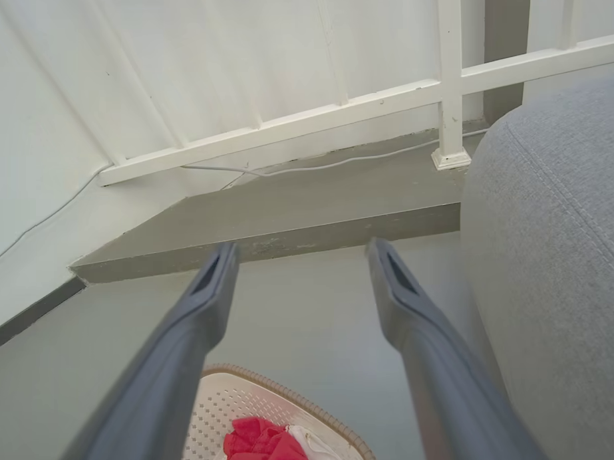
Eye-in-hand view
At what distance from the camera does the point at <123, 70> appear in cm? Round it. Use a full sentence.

The camera sees the point at <123, 70> at a depth of 77 centimetres.

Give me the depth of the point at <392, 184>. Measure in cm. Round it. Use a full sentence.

The distance from the camera to the point at <392, 184> comes out to 73 centimetres.

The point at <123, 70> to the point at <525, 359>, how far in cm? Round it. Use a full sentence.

Taking depth into account, the point at <123, 70> and the point at <525, 359> are 94 centimetres apart.

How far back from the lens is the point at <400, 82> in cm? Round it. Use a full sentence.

From where the picture was taken, the point at <400, 82> is about 85 centimetres away.

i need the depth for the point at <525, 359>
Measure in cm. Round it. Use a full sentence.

The range from the camera to the point at <525, 359> is 27 centimetres.

